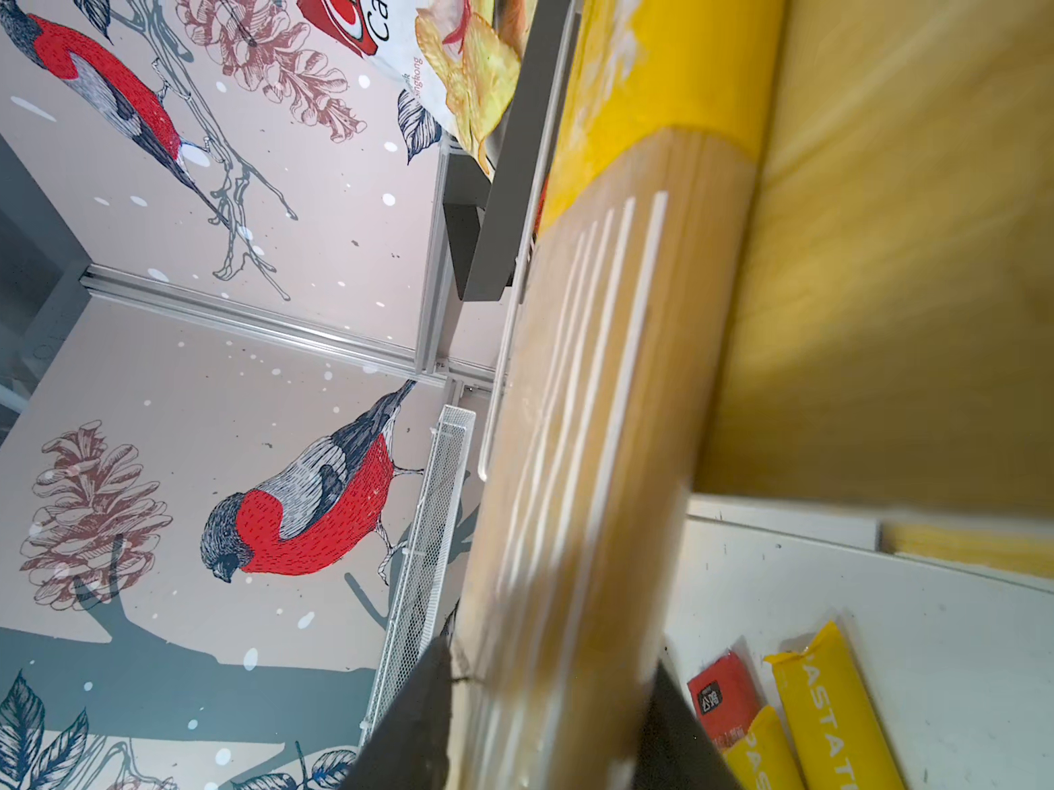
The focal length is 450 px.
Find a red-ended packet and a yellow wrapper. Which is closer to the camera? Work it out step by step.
Red-ended packet: at (725, 702), depth ≈ 46.5 cm
Yellow wrapper: at (846, 762), depth ≈ 34.0 cm
Compare the depths: 34.0 < 46.5
Closer: yellow wrapper
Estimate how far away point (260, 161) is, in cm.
52.7
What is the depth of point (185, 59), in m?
0.439
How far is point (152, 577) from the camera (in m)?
0.625
